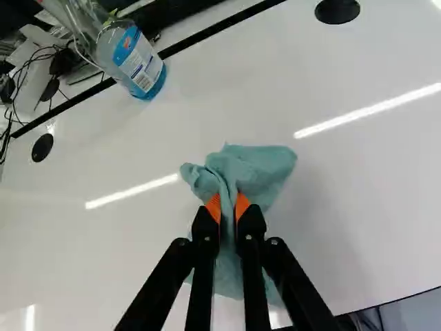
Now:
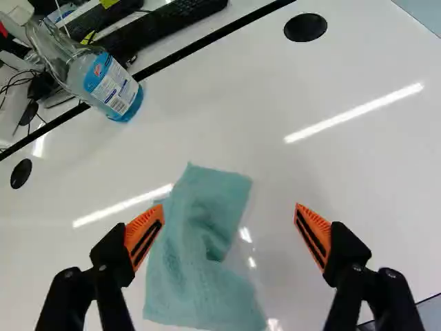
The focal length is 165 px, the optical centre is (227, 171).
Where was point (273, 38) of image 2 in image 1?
[303, 19]
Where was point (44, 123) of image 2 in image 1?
[66, 99]
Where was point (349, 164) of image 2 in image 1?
[381, 149]
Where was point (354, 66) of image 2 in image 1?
[389, 51]
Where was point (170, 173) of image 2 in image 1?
[194, 152]
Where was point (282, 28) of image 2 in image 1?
[313, 9]
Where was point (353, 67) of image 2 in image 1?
[388, 52]
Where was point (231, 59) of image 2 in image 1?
[259, 39]
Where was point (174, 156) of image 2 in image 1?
[198, 135]
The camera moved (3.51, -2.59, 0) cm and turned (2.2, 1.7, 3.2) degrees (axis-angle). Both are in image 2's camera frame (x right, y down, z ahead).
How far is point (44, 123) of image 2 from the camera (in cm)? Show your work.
Match in image 1: (66, 99)
Lens distortion: too large to triangulate
Depth by eye ≈ 46.2 cm
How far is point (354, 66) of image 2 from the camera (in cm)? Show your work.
Match in image 1: (389, 51)
Lens distortion: too large to triangulate
Depth by eye ≈ 30.5 cm
